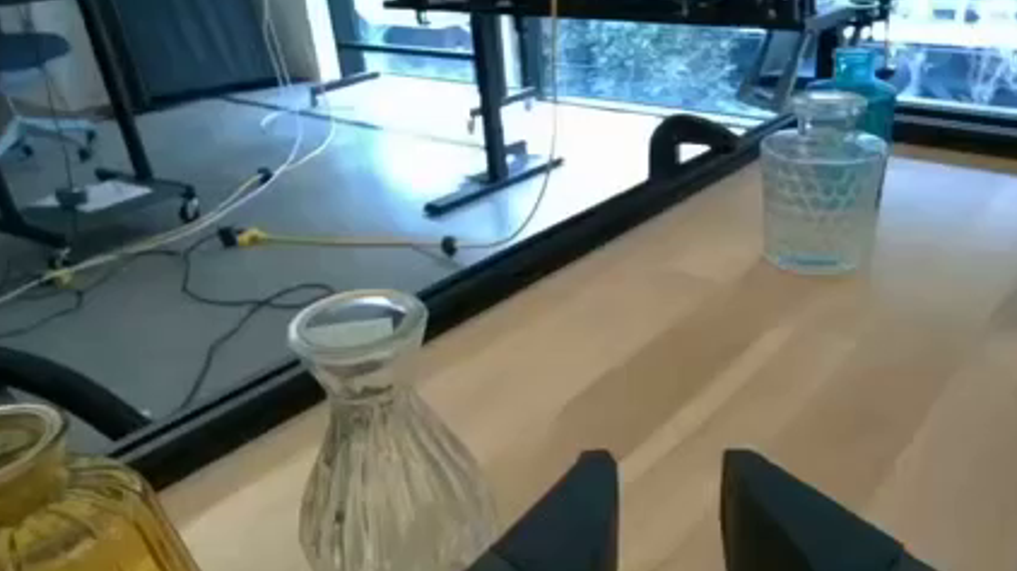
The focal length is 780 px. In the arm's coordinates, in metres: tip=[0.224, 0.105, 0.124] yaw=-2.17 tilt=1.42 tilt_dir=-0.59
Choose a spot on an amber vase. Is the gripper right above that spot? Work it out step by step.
Amber vase: pixel (30, 536)
Spot straight below the gripper: below the picture
Gap right in the picture: about -0.138 m
Gap up in the picture: about 0.044 m
Picture right, in the arm's axes = (cos(yaw), sin(yaw)) = (cos(-2.17), sin(-2.17)) = (-0.564, -0.826)
Picture up, in the arm's axes = (-sin(yaw), cos(yaw)) = (0.826, -0.564)
Move = gap right * picture right + gap up * picture up = -0.138 * (-0.564, -0.826) + 0.044 * (0.826, -0.564) = (0.114, 0.089) m
Target = tip + move = (0.224, 0.105) + (0.114, 0.089) = (0.338, 0.194) m
Distance to move = sqrt(0.114^2 + 0.089^2) = 0.145 m
Lined up (within 0.02 m)? 0.145 >= 0.02, so no
